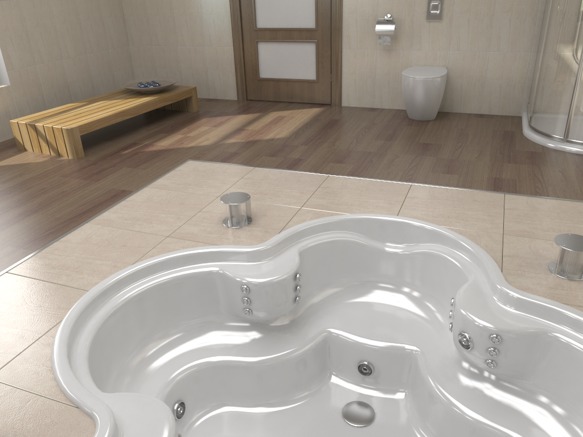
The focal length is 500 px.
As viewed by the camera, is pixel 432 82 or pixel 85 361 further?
pixel 432 82

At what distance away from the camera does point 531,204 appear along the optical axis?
2.62 metres

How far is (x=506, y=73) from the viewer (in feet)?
13.2

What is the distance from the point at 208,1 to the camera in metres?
4.70

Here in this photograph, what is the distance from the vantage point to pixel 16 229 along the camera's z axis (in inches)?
101

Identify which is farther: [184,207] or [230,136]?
[230,136]

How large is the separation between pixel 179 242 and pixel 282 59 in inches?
112

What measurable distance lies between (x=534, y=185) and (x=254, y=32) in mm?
2940

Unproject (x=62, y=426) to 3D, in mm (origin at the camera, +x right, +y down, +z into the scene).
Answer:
(-643, 585, 1419)

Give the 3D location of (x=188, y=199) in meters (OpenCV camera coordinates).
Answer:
(-0.58, -0.11, 2.83)

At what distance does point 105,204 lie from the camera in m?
2.81

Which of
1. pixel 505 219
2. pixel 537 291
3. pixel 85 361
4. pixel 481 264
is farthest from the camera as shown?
pixel 505 219

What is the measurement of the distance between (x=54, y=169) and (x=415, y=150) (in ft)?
7.97

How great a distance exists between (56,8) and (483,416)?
14.6 feet

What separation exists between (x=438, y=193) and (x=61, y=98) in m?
3.45

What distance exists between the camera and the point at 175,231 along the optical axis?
8.13ft

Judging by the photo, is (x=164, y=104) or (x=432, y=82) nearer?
(x=432, y=82)

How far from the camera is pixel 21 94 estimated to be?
4.11 m

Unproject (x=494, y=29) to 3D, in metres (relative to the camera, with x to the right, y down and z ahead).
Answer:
(1.58, -1.48, 3.94)

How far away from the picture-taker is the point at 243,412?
2259 mm

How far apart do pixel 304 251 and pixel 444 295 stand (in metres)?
0.69

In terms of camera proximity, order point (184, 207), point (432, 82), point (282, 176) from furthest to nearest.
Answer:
point (432, 82)
point (282, 176)
point (184, 207)

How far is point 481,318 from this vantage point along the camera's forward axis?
1.86 m
